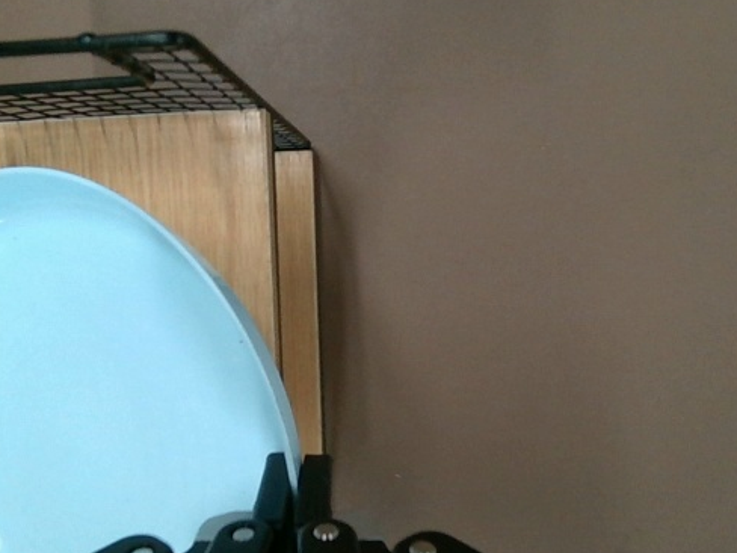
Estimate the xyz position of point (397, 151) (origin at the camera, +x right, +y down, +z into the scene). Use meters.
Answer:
(0.020, -0.085, 0.399)

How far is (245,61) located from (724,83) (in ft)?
1.035

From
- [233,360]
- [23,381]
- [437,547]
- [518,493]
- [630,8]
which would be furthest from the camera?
[518,493]

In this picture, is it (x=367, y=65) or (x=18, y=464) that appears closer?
(x=18, y=464)

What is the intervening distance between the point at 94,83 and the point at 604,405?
368 millimetres

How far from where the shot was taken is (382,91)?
39.5 centimetres

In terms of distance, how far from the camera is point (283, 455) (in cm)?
15.5

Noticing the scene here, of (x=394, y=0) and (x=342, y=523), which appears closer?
(x=342, y=523)

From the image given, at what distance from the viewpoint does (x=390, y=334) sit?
1.346 ft

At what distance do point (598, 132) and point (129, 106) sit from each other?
0.972 feet

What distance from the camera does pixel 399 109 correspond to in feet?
1.298

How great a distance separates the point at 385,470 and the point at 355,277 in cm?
14.2

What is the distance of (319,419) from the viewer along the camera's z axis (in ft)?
1.297

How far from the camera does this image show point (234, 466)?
0.545 ft

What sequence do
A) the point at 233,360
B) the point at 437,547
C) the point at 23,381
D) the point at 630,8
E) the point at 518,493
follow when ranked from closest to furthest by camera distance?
the point at 437,547 < the point at 233,360 < the point at 23,381 < the point at 630,8 < the point at 518,493

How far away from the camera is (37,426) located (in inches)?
7.35

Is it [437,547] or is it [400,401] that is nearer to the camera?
[437,547]

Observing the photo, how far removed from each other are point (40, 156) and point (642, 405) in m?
0.395

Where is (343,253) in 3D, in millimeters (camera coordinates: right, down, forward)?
(-18, -16, 405)

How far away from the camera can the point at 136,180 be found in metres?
0.246

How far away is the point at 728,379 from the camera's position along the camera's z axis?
0.405 meters

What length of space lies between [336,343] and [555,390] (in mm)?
155

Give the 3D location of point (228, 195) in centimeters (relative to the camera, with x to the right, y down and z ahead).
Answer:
(-5.9, -3.4, 24.5)
